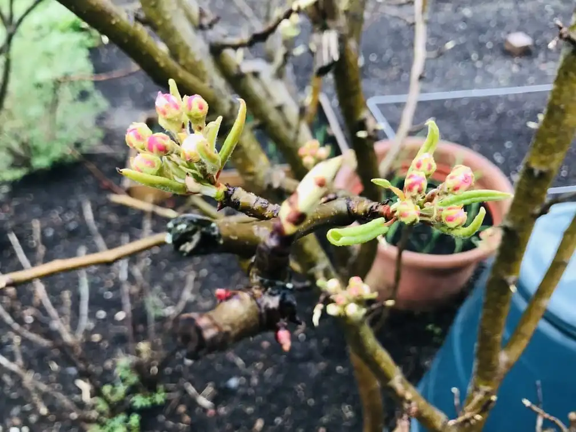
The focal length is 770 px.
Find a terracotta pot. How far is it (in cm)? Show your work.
Location: (423, 267)
Opposite edges: (410, 308), (456, 144)
Span in pixels = sqrt((456 - 410)^2 + (308 - 144)^2) = 170 px
Physical span ≈ 27.0 cm
Depth = focal length * physical span / span in pixels = 770 * 27.0 / 170 = 122.3 cm
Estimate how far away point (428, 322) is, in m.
1.26
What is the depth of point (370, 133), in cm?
79.0
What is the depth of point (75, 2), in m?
0.71
